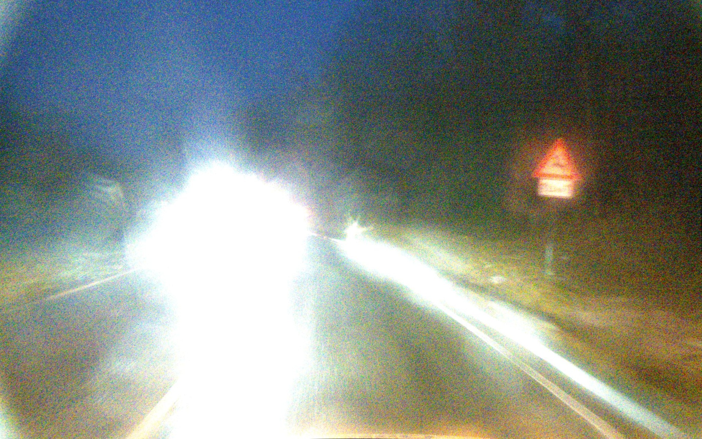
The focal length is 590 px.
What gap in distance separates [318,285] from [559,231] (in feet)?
32.1

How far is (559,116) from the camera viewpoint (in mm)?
18952

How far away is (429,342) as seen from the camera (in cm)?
749

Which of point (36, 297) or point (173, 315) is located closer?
point (173, 315)

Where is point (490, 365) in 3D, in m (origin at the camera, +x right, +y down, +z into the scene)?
(1.50, 1.60, 6.63)

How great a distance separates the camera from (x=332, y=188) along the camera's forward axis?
61942mm

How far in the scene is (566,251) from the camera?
55.8 ft

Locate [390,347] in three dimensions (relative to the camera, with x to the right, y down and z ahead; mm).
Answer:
(412, 1531, 7195)

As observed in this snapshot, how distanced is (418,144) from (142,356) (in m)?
26.2

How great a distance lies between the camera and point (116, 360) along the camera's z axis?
648 centimetres

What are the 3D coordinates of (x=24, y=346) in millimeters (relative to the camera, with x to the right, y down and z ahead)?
(-4048, 1520, 7189)

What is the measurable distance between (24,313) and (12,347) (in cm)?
294

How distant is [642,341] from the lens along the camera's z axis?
7.73 metres

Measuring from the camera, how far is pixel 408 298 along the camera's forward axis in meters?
11.9

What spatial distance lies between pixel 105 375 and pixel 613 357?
5.48 m

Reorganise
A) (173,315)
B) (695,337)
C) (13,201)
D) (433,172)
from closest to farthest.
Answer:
(695,337), (173,315), (433,172), (13,201)

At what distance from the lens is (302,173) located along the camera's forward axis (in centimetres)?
7411

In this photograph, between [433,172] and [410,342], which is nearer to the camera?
[410,342]

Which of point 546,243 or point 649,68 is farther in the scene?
point 546,243

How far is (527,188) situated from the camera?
11286mm

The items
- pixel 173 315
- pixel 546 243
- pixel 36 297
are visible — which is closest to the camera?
pixel 173 315

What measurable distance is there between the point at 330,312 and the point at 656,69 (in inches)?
391

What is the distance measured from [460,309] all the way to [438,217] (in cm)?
1898
